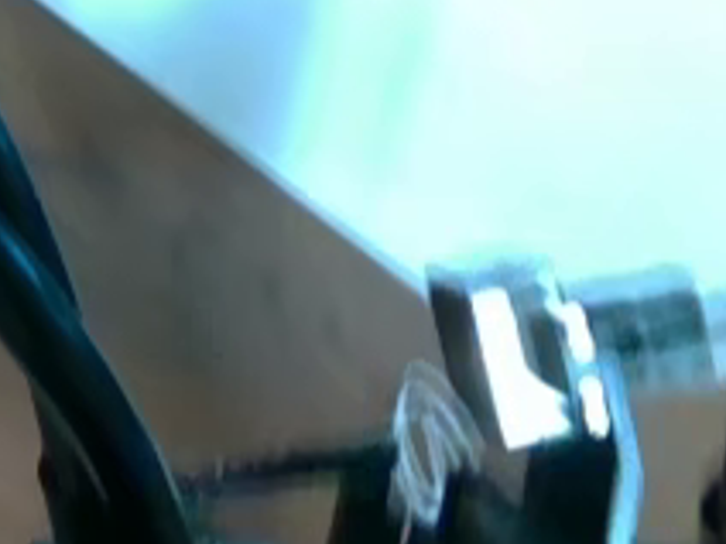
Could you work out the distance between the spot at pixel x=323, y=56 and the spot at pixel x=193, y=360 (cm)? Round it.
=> 19
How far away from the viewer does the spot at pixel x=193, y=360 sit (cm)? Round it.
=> 66
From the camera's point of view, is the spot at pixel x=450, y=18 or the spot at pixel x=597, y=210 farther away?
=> spot at pixel x=597, y=210
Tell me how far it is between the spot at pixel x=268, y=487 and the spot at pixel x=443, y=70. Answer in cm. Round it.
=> 36
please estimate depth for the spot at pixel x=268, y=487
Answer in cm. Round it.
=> 36
